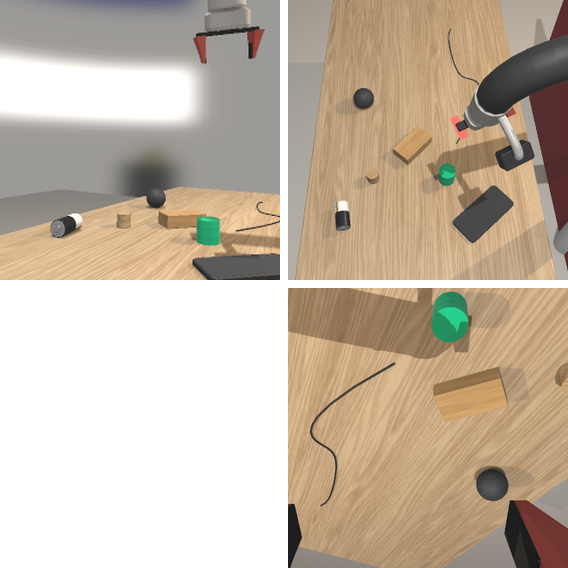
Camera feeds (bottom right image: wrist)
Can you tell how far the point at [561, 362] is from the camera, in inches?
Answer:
16.4 in
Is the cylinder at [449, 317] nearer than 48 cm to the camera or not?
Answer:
yes
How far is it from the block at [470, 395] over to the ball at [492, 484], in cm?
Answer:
18.8 cm
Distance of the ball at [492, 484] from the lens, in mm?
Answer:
539 mm
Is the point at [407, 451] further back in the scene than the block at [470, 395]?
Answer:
yes
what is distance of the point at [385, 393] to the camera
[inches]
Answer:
18.6 in
